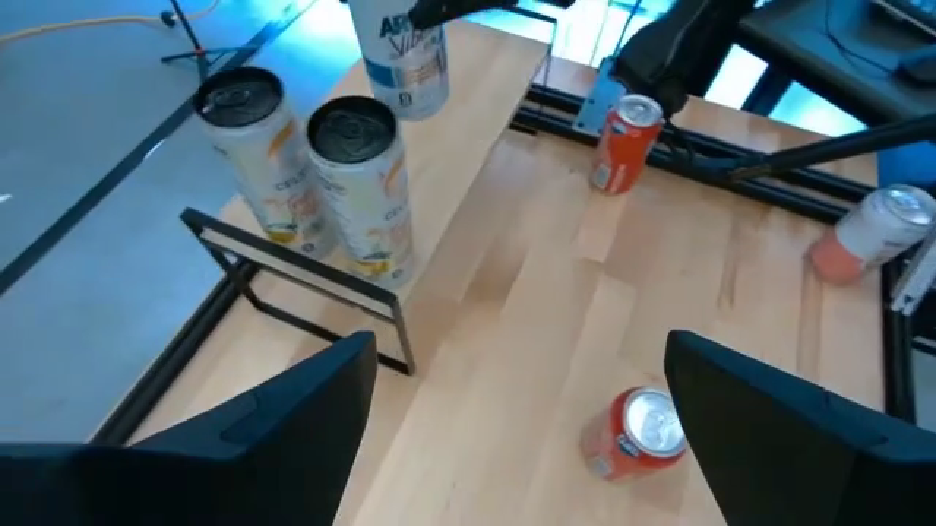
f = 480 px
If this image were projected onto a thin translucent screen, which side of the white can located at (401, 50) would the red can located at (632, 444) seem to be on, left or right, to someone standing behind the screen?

Left.

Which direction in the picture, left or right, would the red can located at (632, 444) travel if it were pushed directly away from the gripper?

Right.

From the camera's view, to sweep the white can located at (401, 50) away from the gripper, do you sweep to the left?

Yes.

